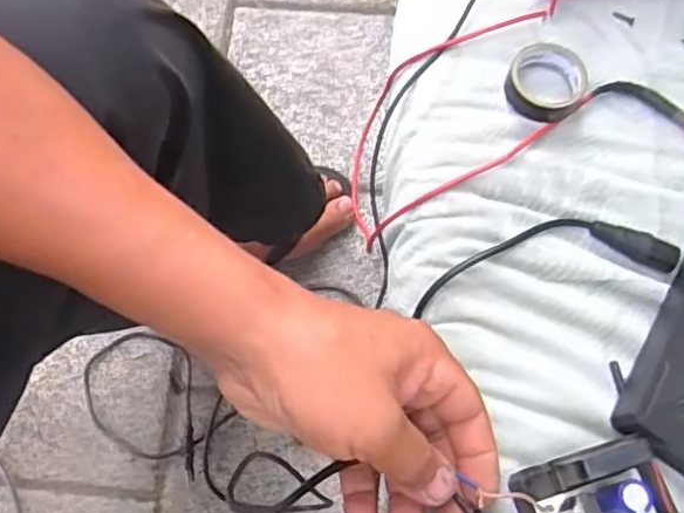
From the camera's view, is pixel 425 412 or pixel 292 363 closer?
pixel 292 363

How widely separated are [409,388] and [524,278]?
0.422 feet

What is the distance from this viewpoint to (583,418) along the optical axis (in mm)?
408

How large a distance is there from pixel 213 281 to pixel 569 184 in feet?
0.808

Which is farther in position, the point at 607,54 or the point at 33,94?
the point at 607,54

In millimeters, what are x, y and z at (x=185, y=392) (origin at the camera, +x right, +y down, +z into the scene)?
(-174, 152, 800)

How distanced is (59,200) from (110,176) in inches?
0.95

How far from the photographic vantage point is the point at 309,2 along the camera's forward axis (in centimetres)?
93.8

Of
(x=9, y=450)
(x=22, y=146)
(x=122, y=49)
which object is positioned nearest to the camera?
(x=22, y=146)

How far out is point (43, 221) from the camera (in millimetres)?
300

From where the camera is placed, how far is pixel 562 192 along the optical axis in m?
0.447

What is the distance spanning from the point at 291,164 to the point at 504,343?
256 mm

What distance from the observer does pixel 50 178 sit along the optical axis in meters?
0.300

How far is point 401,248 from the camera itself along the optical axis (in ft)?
1.504

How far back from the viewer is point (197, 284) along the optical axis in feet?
1.029

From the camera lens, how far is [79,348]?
0.816m

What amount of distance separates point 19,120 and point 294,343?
15.0 cm

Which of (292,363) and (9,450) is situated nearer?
(292,363)

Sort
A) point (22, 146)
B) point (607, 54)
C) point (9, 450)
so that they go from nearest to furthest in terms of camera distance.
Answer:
point (22, 146)
point (607, 54)
point (9, 450)

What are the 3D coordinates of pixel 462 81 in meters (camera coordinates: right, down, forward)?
(0.080, -0.116, 0.471)

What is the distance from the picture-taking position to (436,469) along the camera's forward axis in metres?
0.349

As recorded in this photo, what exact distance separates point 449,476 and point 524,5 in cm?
31.7

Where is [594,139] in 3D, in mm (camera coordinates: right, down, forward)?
(166, -76, 466)
